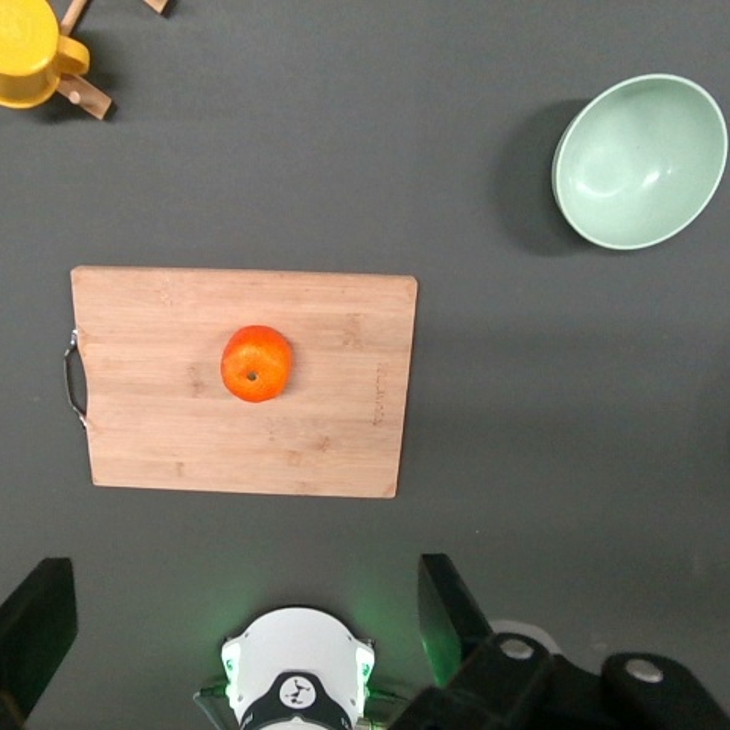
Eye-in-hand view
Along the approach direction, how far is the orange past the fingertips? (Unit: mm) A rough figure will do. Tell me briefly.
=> Around 369 millimetres forward.
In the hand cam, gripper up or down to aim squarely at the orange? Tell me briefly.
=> Up from the camera's view.
